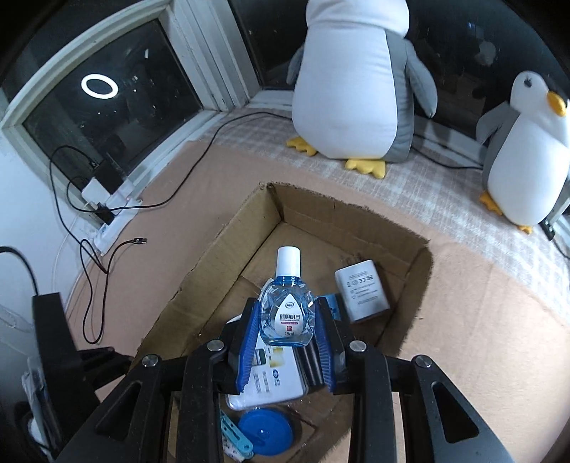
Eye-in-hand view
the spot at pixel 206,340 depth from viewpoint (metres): 0.21
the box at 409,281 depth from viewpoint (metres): 0.17
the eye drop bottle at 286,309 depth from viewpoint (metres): 0.11
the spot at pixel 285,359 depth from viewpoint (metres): 0.16
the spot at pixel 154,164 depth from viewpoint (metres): 0.41
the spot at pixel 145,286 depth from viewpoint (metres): 0.27
